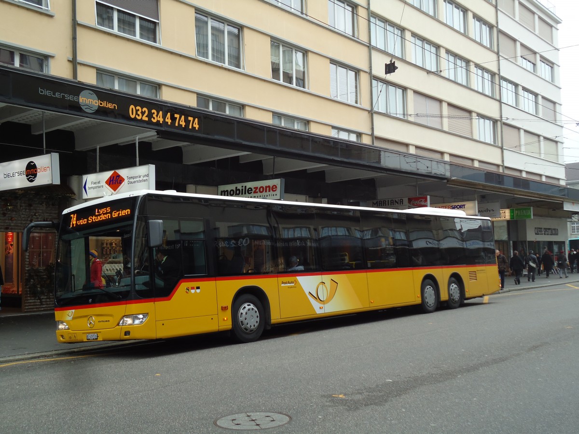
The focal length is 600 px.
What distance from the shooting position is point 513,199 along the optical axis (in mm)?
34406

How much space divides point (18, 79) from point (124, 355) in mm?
5792

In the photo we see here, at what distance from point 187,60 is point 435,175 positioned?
11315mm

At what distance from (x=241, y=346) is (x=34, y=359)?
11.9 feet

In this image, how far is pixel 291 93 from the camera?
893 inches

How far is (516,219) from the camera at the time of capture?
35.5 m

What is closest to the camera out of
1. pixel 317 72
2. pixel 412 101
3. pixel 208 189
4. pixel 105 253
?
pixel 105 253

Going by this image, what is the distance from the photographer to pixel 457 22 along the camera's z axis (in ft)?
116

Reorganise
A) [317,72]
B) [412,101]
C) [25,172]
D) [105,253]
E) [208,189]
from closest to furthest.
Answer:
[105,253], [25,172], [208,189], [317,72], [412,101]

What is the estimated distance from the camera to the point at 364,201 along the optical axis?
26234 mm

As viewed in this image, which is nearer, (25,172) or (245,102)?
(25,172)

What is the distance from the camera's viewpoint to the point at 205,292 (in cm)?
1086

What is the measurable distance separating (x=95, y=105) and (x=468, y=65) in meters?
28.2

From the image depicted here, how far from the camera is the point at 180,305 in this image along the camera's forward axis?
34.2 ft

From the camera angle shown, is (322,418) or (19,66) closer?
(322,418)

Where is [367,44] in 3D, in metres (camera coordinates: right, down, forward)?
(3.55, -7.86, 27.33)

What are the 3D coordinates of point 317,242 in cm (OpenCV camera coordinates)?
(63, 57, 1346)

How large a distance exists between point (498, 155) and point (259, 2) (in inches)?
868

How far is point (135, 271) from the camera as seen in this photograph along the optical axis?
9969mm

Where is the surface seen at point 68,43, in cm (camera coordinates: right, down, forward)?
(-582, -457, 1581)

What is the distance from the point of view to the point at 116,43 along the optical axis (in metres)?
17.0

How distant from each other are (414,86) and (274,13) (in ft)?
35.6

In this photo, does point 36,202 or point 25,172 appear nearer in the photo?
point 25,172
